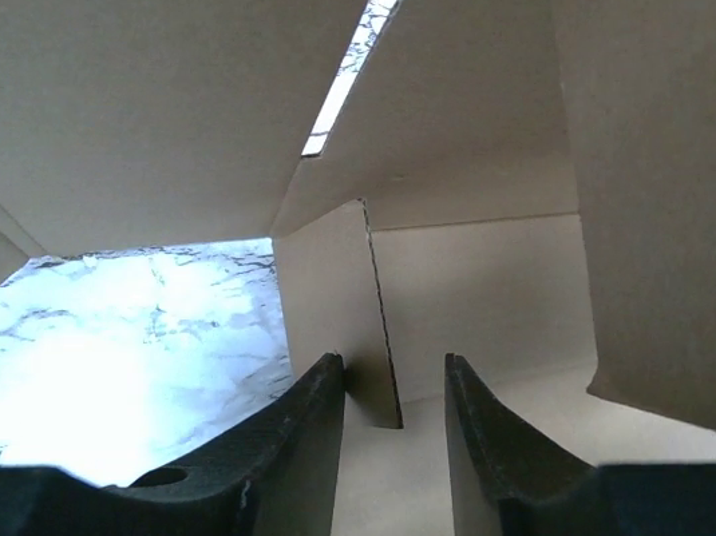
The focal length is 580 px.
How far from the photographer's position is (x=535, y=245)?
0.699 ft

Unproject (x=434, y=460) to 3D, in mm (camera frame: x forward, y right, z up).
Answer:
(191, 26, -65)

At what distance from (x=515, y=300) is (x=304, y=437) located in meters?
0.13

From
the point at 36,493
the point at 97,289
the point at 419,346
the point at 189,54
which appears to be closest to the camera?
the point at 36,493

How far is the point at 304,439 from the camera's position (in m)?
0.09

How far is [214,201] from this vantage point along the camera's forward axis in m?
0.15

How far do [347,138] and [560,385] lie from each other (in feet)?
0.42

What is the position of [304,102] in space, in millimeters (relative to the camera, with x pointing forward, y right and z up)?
(117, -10, 32)

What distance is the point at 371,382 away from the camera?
14.6cm

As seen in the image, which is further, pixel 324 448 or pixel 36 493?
pixel 324 448

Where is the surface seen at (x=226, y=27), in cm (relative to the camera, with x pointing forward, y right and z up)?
(9.3, -2.0, 3.7)

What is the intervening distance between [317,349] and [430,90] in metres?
0.08

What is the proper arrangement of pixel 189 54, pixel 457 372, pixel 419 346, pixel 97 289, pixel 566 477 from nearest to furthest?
pixel 566 477
pixel 189 54
pixel 457 372
pixel 97 289
pixel 419 346

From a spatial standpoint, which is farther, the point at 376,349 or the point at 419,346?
the point at 419,346

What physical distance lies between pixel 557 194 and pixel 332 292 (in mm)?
87

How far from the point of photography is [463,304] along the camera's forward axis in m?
0.20

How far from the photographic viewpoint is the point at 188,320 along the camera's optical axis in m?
0.18

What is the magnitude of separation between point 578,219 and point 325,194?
0.11m

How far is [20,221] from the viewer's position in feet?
0.47

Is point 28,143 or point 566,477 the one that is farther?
point 28,143

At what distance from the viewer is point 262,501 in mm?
70

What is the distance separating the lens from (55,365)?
166 mm

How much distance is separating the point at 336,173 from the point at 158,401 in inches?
3.30
